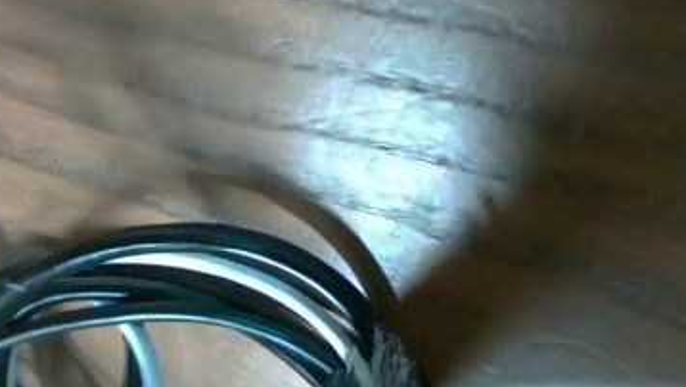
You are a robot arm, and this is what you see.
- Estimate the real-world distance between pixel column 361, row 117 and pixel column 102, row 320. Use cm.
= 7
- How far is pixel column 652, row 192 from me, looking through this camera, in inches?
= 3
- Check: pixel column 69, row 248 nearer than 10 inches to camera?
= yes
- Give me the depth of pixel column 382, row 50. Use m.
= 0.08
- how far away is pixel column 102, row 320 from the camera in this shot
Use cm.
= 12
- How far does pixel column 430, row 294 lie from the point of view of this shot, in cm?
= 9
